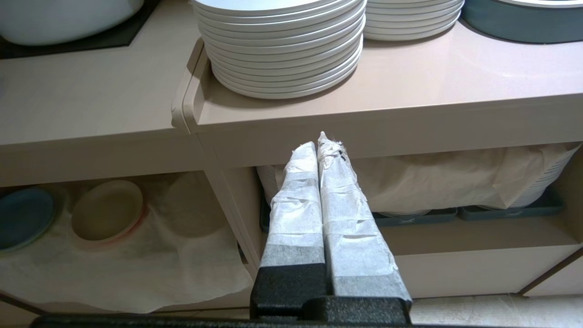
Query: What distance separates the spot at pixel (516,268) from the camera? I need it in inches. Digits only.
Result: 33.9
Query: When you look at this picture and think about how far things are from the camera, which would you say is nearer, the spot at pixel (373,40) or the spot at pixel (493,150)?
Result: spot at pixel (373,40)
Query: Can you measure the spot at pixel (373,40) to the spot at pixel (493,150)? I need it in inches. Digits only.
Result: 15.0
Query: Given the spot at pixel (420,99) and the spot at pixel (105,233), return the one farther from the camera.
Result: spot at pixel (105,233)
Query: Give an estimate of the distance between the spot at pixel (516,268) and the spot at pixel (441,33). I need it in inches. Digits only.
Result: 30.4
Query: Identify whichever of the spot at pixel (441,33) and the spot at pixel (536,241) lies farther from the camera.
Result: spot at pixel (536,241)
